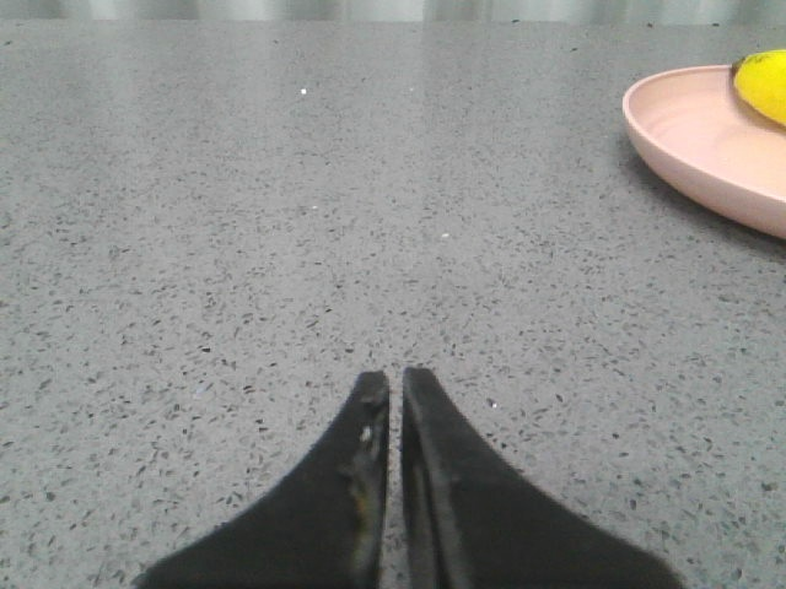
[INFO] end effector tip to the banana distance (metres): 0.33
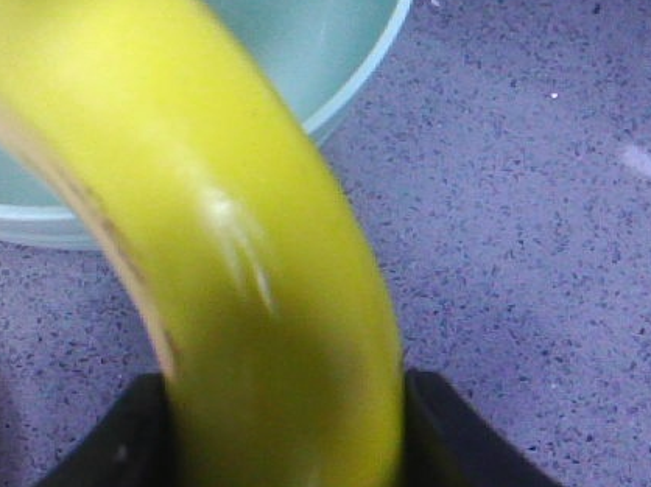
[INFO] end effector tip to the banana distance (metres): 0.07
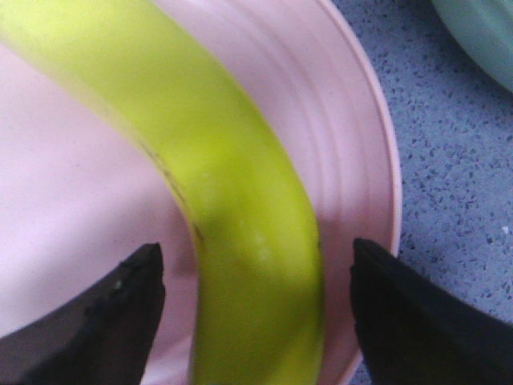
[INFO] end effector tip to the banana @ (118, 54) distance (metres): 0.08
